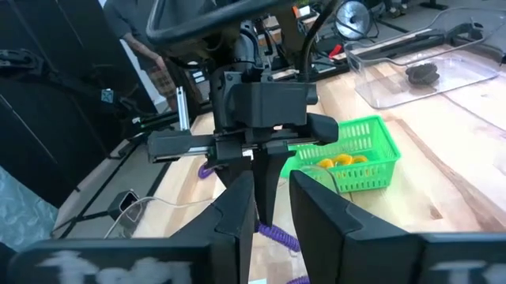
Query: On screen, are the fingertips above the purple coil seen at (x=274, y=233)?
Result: Yes
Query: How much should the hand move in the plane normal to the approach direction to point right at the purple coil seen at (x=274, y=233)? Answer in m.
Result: Right 0.011 metres, down 0.111 metres
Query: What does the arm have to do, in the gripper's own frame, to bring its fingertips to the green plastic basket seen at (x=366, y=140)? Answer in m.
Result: Right 0.172 metres, down 0.090 metres, forward 0.290 metres
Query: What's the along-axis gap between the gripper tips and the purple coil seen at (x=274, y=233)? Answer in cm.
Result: 10.0 centimetres
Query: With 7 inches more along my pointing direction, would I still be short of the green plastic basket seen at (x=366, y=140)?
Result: Yes
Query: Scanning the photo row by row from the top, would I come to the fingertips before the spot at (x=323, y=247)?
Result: Yes
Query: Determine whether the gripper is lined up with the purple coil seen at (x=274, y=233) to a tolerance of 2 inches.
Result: No
